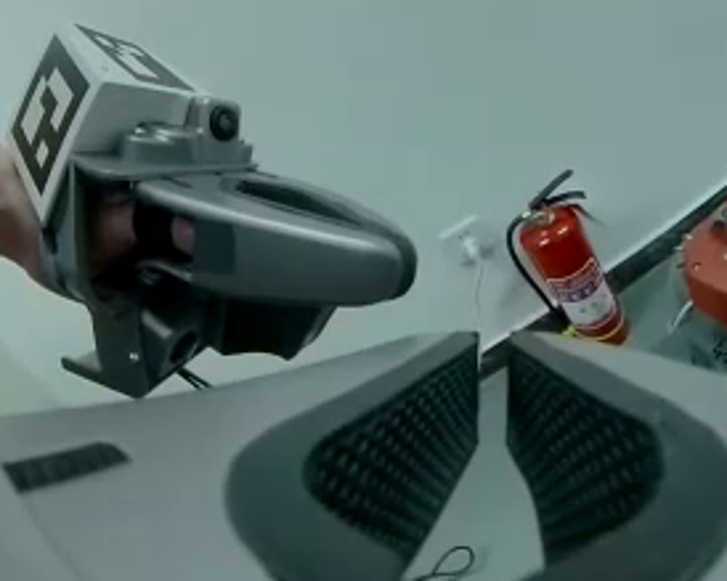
> I'd like the distance from the camera to pixel (x=457, y=147).
Roughly 0.702m.
> Pixel (x=664, y=41) is how far from pixel (x=457, y=147)?
Roughly 0.509m.
> What's the distance from my viewpoint to pixel (x=603, y=91)?
Roughly 0.620m.
> What's the distance to pixel (x=351, y=107) from the camera position?
Roughly 0.662m.
> Tell me the distance between the camera and pixel (x=455, y=152).
Roughly 0.708m.
